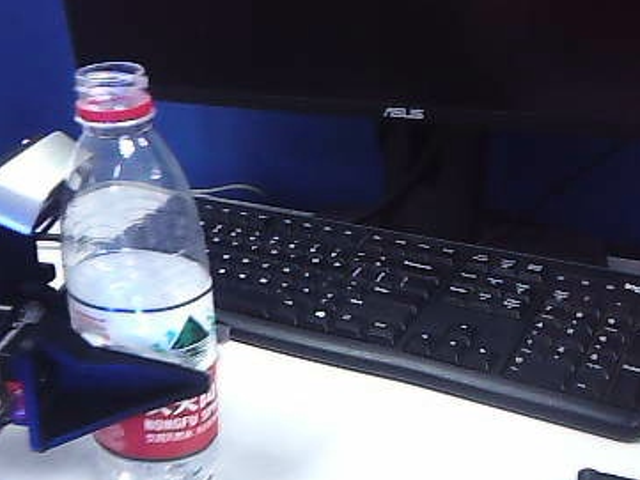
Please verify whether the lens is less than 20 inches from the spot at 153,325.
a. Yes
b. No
a.
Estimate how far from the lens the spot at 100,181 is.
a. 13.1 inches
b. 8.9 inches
a.
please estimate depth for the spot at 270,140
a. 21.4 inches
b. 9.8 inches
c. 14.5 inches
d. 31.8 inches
d.
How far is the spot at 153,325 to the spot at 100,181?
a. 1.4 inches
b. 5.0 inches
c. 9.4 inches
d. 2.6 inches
d.
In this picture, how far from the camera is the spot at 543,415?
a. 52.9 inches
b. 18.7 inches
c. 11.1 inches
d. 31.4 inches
b.
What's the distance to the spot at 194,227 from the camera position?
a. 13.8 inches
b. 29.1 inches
a.
